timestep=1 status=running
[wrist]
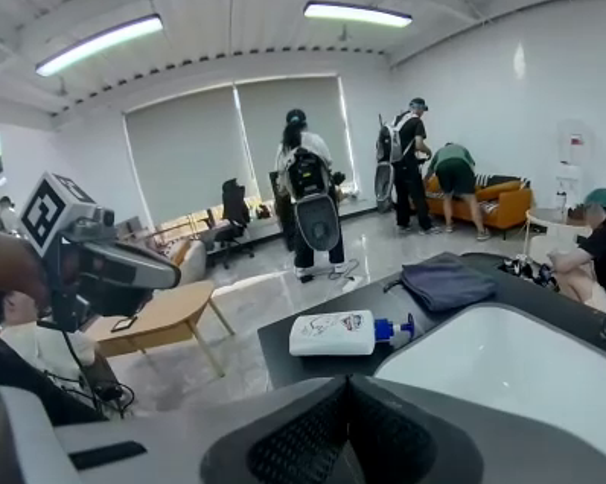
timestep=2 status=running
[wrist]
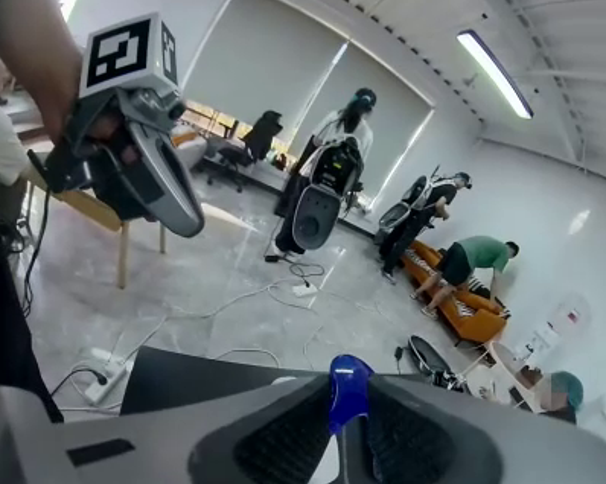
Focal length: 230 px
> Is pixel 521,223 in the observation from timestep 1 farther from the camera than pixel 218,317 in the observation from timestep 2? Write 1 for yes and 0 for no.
1
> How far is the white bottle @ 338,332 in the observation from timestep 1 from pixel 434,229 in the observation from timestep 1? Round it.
about 2.9 m
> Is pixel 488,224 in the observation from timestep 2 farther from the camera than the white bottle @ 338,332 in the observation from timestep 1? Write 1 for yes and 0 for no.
1
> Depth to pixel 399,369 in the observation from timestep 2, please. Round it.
about 1.4 m
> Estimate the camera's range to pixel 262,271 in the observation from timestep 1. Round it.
about 2.6 m
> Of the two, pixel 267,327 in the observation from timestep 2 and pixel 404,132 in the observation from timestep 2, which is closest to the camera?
pixel 267,327 in the observation from timestep 2
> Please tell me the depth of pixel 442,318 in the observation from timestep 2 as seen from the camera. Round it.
about 2.4 m
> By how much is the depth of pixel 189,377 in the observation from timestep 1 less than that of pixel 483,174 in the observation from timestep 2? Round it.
1.6 m
